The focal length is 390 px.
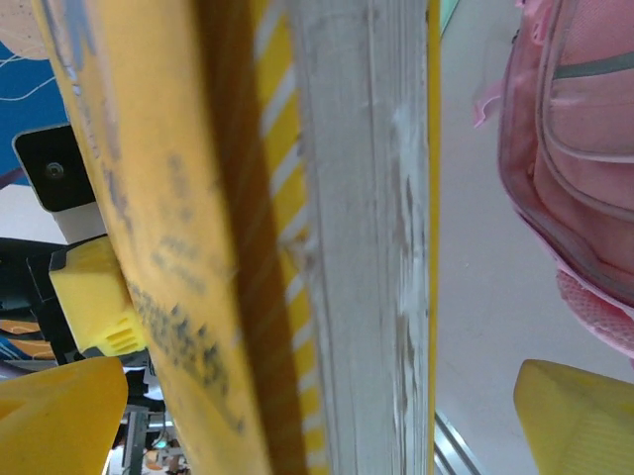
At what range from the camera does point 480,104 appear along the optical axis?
0.419 m

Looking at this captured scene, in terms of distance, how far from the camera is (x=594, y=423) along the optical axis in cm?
6.9

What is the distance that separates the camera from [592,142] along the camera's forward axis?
224mm

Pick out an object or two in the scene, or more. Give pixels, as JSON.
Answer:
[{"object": "book", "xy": [249, 238]}]

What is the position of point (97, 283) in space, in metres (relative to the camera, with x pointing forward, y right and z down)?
(0.141, -0.079, 0.017)

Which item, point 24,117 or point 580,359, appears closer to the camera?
point 580,359

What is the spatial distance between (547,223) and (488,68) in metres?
0.237

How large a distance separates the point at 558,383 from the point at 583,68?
0.793ft

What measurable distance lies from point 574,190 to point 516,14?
23.6 centimetres

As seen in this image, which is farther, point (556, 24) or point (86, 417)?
point (556, 24)

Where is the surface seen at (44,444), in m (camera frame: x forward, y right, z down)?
(0.069, -0.048, 0.037)

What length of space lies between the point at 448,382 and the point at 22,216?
0.732 meters

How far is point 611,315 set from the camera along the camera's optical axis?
0.687 feet

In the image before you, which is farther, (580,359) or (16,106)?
(16,106)

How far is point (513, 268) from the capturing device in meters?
0.354

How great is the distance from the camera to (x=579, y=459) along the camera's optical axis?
0.240 ft

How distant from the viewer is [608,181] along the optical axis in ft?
0.748

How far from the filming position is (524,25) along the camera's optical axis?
30.5 centimetres
